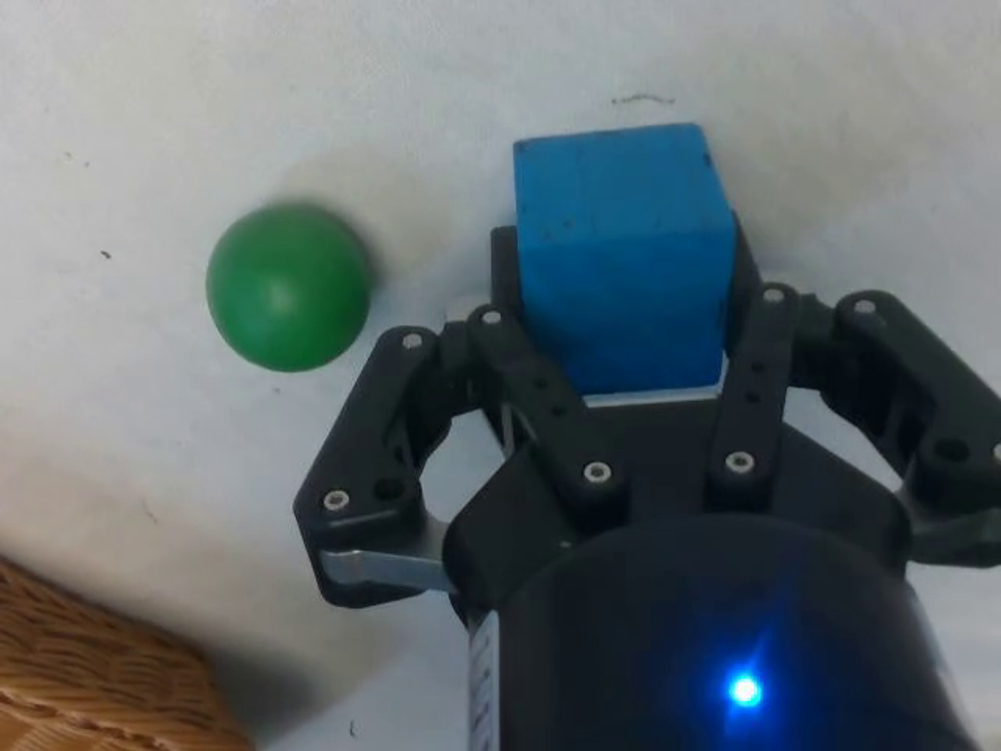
0.02 m of clearance, enough for the ball?
=> No.
